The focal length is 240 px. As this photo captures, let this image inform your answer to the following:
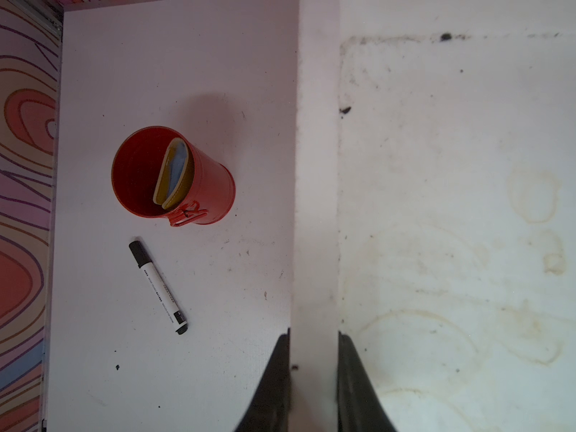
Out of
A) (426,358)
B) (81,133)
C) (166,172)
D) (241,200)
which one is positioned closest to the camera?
(426,358)

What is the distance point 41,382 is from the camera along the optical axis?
405mm

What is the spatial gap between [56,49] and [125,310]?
0.449 metres

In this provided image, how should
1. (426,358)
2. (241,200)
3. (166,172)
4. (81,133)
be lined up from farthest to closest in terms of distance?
(81,133), (241,200), (166,172), (426,358)

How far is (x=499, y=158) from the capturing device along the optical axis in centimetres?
10.2

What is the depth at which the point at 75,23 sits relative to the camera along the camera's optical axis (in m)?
0.453

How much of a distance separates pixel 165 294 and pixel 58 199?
241 millimetres

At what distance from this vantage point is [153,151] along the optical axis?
29.9 centimetres

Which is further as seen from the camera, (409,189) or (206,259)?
(206,259)

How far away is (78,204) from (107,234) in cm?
7.2

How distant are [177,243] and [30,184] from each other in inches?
10.96

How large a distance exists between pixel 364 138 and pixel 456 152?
0.140 ft

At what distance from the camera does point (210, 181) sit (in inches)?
11.78

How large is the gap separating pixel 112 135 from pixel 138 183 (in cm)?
18.5

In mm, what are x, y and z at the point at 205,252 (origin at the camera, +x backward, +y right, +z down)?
(-374, -121, 50)

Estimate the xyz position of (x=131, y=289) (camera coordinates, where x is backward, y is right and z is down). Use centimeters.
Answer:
(-38.9, -23.3, 10.4)

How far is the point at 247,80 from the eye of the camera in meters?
0.389

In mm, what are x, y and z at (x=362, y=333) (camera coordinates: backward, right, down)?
(-104, 33, 48)

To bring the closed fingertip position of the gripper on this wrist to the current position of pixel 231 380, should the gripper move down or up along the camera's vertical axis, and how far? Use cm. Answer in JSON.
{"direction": "down", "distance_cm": 16.7}

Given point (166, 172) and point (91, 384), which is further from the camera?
point (91, 384)

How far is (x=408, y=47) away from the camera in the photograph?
0.381ft

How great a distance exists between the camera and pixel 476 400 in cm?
9.6

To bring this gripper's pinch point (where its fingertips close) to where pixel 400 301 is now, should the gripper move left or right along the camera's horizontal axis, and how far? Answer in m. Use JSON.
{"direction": "right", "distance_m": 0.041}

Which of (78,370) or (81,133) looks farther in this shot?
(81,133)

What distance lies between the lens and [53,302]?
0.413 m

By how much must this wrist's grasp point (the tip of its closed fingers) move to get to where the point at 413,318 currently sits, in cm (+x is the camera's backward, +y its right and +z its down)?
(-0.6, 4.6, -0.7)

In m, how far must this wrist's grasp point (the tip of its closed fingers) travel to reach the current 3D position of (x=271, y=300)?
0.265
